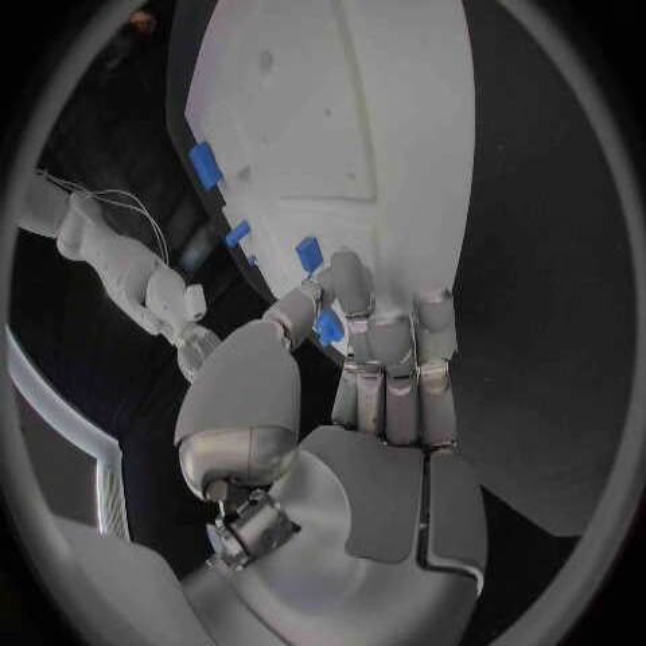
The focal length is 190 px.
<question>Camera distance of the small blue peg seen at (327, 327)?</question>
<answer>24.8 cm.</answer>
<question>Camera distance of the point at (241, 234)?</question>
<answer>23.4 cm.</answer>
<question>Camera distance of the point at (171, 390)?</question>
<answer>99.7 cm.</answer>
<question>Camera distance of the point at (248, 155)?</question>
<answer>15.0 cm.</answer>
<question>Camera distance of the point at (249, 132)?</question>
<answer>12.5 cm.</answer>
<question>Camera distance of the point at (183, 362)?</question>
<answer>28.1 cm.</answer>
